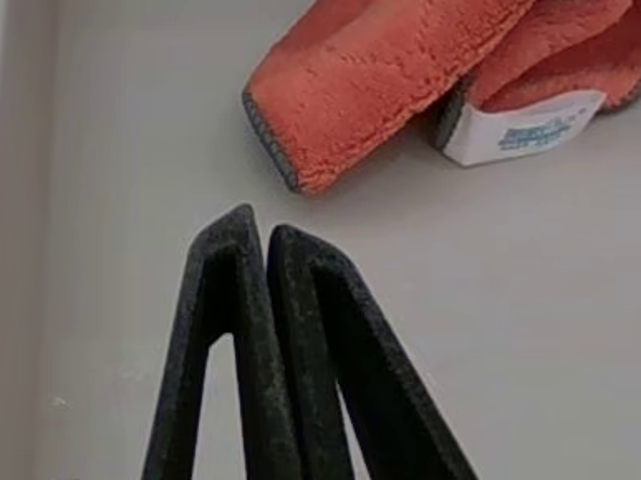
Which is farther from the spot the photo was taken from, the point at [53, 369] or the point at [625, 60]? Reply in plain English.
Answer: Checking the point at [53, 369] against the point at [625, 60], the farther from the camera turns out to be the point at [625, 60].
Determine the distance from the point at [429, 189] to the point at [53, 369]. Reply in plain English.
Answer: The point at [429, 189] and the point at [53, 369] are 12.6cm apart.
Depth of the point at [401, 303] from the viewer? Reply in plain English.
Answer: The estimated depth of the point at [401, 303] from the camera is 30.7cm.
